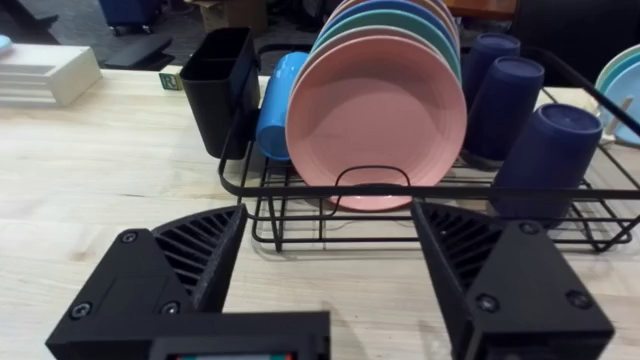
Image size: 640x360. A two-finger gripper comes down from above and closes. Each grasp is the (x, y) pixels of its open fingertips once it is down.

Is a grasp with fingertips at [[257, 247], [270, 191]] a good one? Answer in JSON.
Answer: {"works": false, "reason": "off_balance"}

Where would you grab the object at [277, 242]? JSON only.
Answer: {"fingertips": [[311, 253], [313, 223]]}

